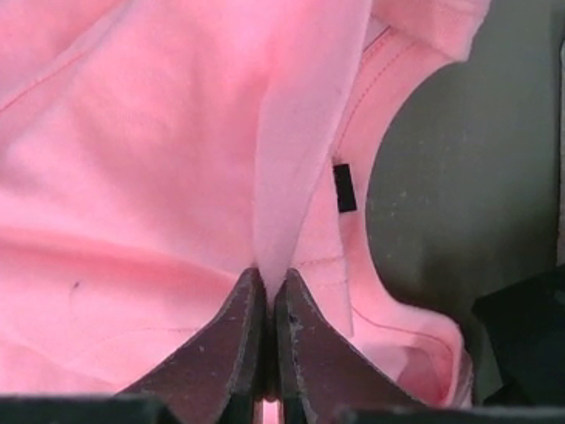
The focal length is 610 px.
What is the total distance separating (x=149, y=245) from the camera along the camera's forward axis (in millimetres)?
197

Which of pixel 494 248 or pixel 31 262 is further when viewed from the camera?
pixel 494 248

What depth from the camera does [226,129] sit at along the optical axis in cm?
19.3

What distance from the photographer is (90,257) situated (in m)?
0.199

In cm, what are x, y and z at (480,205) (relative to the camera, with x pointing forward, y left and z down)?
(21.6, -7.1, -0.3)

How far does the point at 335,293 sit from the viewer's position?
0.191 m

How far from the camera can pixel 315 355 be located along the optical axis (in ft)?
0.301

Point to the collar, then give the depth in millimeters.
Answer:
(403, 56), 199 millimeters

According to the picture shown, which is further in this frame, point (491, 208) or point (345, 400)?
point (491, 208)

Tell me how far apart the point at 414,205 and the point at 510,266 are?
44 mm

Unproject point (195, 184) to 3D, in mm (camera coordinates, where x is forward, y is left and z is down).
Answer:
(196, 28, -9)

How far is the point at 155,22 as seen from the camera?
17.5 cm

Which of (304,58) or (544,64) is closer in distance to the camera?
(304,58)

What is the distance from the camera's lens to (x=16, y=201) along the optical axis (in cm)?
18.8

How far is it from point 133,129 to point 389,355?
0.388ft

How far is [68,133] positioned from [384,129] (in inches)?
4.02

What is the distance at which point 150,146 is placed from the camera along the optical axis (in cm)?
19.1

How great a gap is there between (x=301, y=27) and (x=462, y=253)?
0.329ft
